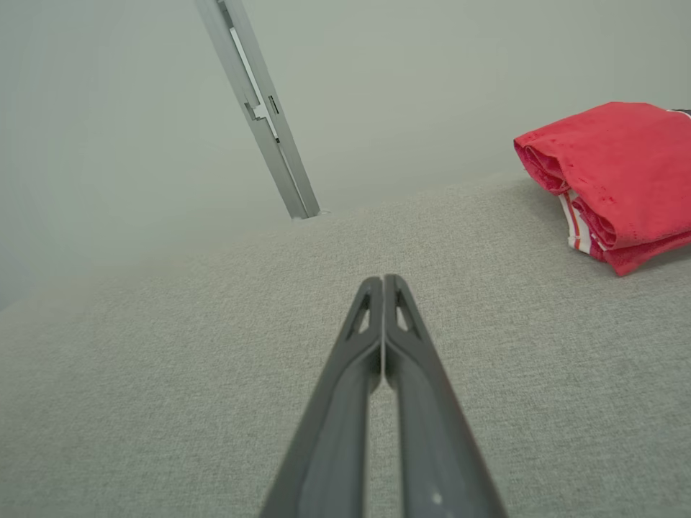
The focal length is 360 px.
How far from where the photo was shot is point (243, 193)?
0.836 meters

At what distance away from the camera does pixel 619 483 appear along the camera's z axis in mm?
145

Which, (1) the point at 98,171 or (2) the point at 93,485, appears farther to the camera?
(1) the point at 98,171

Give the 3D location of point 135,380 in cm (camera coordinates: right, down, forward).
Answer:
(-17.0, 9.9, 29.9)

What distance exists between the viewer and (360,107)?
71.1cm

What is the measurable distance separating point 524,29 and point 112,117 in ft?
2.725

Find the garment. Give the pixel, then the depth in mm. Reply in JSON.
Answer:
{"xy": [658, 165], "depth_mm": 243}

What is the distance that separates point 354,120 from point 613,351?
2.120 feet

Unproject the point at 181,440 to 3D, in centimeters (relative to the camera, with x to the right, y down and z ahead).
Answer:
(-10.7, 11.9, 23.8)

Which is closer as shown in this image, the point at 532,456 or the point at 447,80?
the point at 532,456

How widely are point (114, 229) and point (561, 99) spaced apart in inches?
41.37

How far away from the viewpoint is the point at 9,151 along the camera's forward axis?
81.5cm

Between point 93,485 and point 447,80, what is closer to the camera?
point 93,485

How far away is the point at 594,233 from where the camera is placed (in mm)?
243

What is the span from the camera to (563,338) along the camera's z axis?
208mm

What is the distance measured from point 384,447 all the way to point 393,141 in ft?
2.157

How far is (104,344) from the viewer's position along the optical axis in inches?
14.20

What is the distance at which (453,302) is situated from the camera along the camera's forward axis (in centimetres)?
26.0
